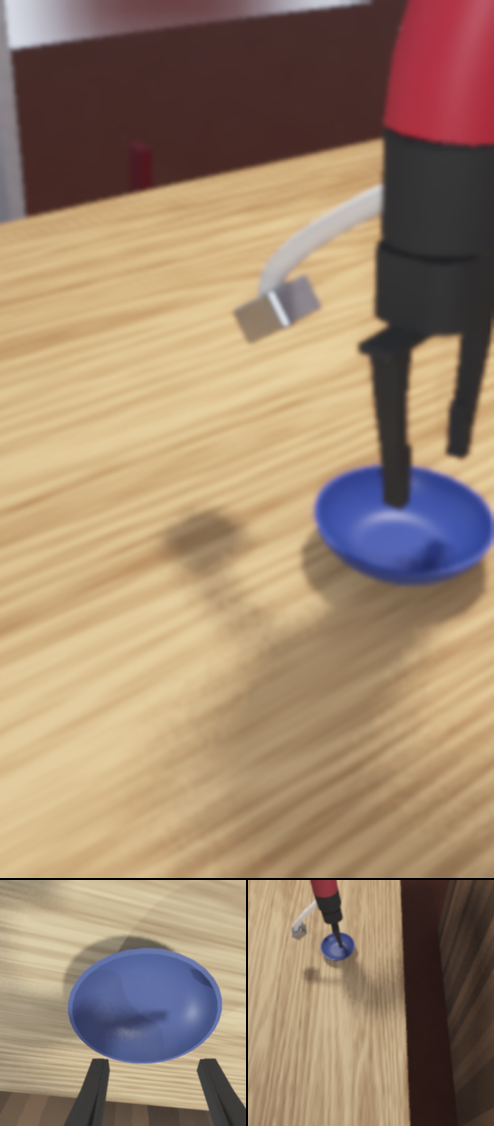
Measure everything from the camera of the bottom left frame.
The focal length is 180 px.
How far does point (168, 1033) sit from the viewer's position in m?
0.157

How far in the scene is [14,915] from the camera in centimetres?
11.4

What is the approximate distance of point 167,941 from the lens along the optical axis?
0.382 feet

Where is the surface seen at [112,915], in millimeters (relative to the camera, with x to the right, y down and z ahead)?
(-6, -54, 109)

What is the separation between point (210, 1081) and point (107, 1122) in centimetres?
53.4

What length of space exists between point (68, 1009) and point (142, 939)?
68mm

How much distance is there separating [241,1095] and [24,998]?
30.3 centimetres

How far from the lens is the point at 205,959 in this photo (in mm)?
122

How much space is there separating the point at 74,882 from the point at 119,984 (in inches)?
2.65

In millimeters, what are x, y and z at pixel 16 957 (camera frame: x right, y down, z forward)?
(-75, -32, 132)

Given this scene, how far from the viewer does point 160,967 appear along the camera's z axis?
122 millimetres

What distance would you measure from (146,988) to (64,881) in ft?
0.273

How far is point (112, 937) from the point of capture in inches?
4.63

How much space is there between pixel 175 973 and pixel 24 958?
108mm

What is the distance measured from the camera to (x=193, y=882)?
0.313 ft

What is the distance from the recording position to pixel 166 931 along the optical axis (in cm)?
11.2

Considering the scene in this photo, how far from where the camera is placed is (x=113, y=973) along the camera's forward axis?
0.126m

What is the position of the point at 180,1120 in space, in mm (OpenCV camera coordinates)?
(184, 373, 550)
